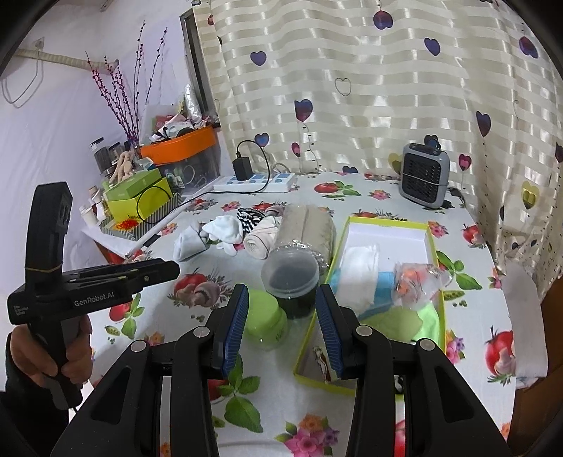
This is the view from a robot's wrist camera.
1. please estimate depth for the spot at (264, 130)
621 mm.
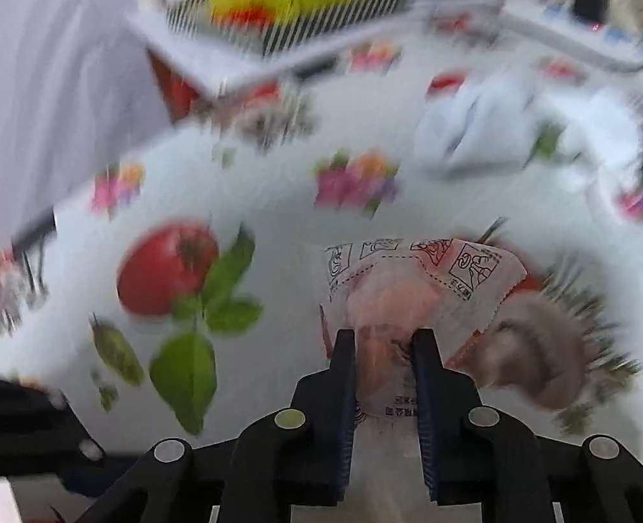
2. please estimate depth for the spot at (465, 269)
122 mm.
